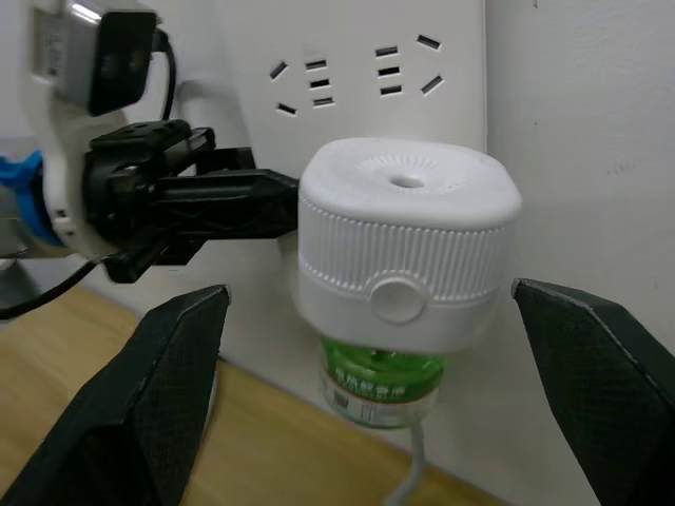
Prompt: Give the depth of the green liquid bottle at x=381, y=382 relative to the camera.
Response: About 14.5 centimeters

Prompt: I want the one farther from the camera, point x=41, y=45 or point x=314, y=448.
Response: Point x=314, y=448

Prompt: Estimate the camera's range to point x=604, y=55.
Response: About 14.6 centimeters

